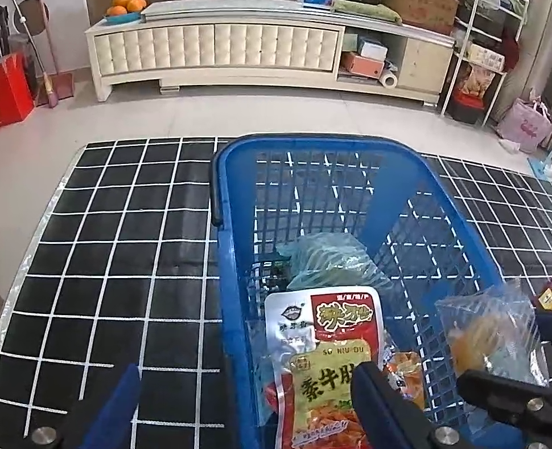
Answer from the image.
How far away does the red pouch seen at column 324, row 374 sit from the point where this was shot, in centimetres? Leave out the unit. 20.7
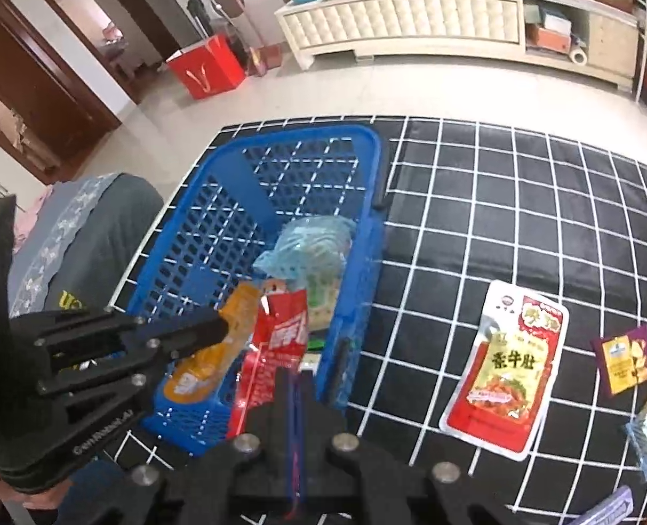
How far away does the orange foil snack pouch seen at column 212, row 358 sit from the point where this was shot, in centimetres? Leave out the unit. 18.5
